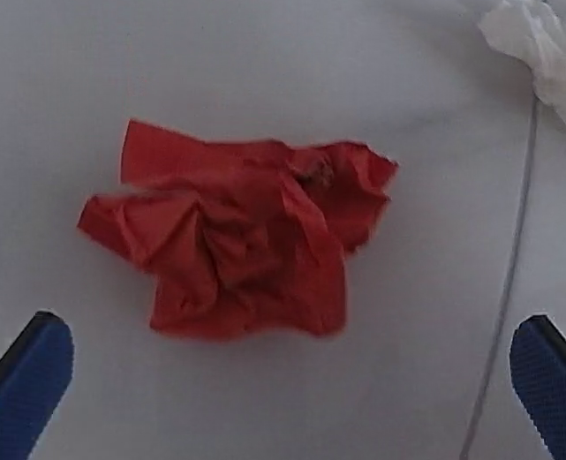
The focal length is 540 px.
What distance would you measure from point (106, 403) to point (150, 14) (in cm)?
13.1

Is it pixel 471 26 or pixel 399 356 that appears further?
pixel 471 26

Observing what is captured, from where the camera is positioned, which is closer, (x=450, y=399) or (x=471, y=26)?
(x=450, y=399)

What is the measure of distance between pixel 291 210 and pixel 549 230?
10.3cm

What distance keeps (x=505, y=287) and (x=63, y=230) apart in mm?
140

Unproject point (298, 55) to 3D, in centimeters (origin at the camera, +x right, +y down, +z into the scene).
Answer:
(0.5, -6.0, 17.9)

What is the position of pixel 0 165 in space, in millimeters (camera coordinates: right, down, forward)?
(-92, -19, 160)

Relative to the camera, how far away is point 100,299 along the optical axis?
153mm

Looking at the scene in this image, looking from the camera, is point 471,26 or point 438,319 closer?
point 438,319

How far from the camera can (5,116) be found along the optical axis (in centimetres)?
16.4

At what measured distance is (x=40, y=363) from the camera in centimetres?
10.0

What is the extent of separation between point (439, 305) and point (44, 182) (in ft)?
0.423

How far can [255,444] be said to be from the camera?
147mm

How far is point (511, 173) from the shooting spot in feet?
0.577

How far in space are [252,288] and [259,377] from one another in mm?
35

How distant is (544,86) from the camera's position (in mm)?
170

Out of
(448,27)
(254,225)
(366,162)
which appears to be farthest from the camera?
(448,27)

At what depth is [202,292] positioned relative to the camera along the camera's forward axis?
5.28 inches

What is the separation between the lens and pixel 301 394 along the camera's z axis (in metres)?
0.152

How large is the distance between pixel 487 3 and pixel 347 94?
0.256 ft

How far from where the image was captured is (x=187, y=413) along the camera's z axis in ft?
0.484

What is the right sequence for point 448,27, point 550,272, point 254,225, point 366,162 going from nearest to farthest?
point 254,225
point 366,162
point 550,272
point 448,27

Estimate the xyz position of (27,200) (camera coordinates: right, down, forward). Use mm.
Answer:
(-80, -8, 158)
